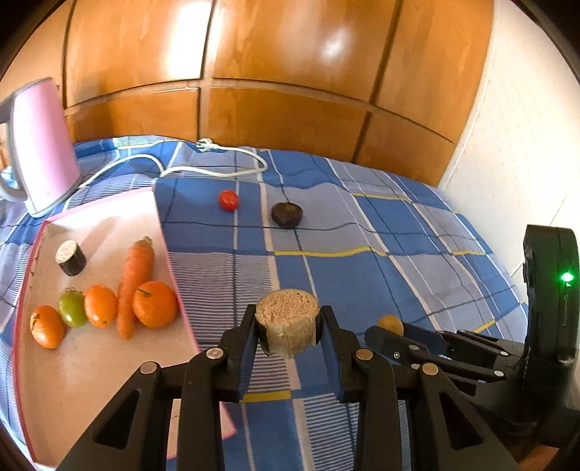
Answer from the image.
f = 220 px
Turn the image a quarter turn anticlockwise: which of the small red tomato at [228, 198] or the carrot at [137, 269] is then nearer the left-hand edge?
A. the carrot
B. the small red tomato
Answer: B. the small red tomato
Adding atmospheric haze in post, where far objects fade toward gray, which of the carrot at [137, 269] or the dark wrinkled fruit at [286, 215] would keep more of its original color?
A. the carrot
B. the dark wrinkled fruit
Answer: A. the carrot
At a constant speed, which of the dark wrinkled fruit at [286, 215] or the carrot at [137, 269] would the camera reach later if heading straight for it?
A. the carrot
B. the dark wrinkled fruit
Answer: B. the dark wrinkled fruit
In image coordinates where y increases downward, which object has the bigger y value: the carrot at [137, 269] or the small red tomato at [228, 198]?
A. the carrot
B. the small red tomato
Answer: A. the carrot
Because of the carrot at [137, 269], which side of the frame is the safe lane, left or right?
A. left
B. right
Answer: B. right
